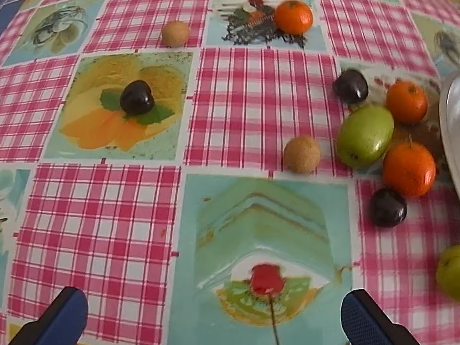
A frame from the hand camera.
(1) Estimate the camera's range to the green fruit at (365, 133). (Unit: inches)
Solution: 7.0 inches
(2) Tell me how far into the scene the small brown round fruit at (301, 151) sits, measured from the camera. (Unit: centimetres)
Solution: 18.8 centimetres
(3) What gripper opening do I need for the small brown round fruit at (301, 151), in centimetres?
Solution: 2.5 centimetres
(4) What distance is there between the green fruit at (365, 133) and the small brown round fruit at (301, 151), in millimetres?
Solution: 45 millimetres
